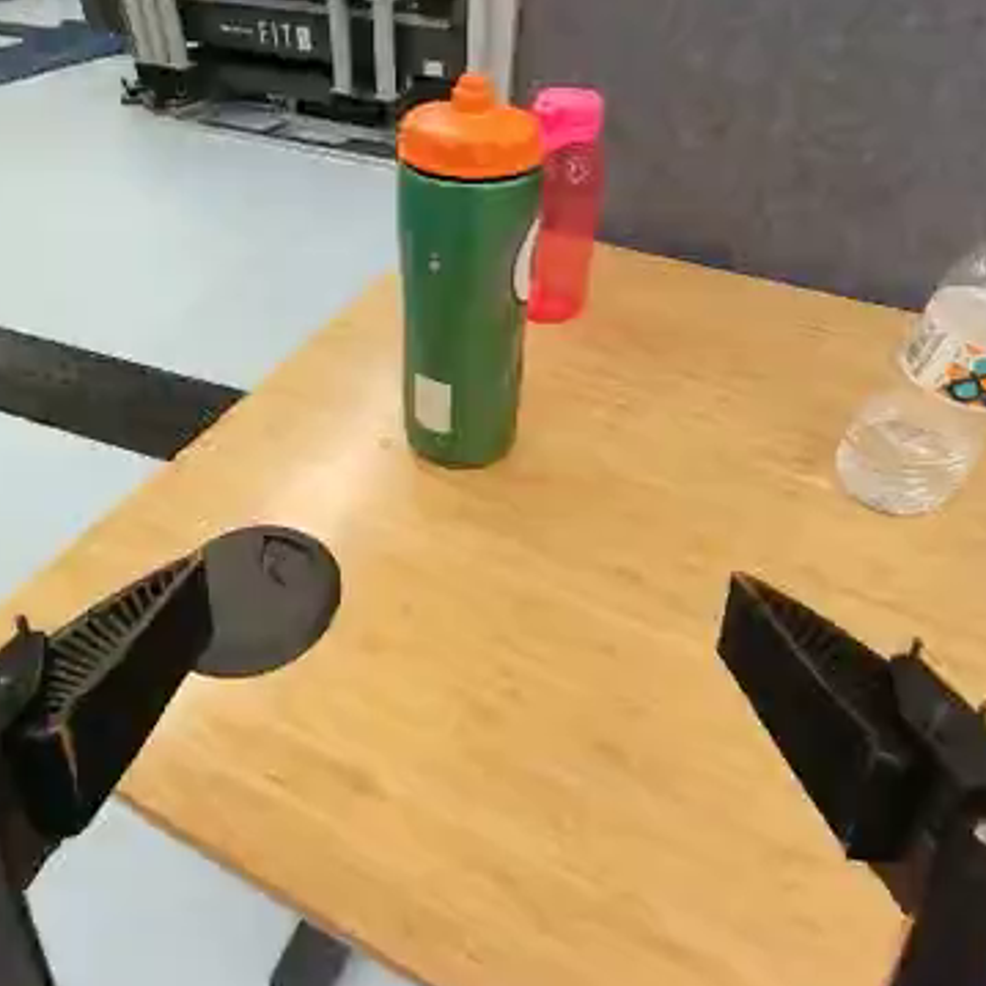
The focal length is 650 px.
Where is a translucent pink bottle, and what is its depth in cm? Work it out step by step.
Position in the image: (567, 229)
Edges: (565, 86), (565, 319)
Apparent span = 319 - 86 = 233 px
True span ≈ 17.6 cm
Depth = focal length × true span / apparent span = 650 × 17.6 / 233 = 49.1 cm
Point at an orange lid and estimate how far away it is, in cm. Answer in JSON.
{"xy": [471, 138], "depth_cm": 29.5}
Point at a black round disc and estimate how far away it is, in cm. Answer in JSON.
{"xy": [270, 602], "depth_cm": 34.5}
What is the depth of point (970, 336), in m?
0.322
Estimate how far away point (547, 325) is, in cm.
56.0
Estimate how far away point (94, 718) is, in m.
0.125
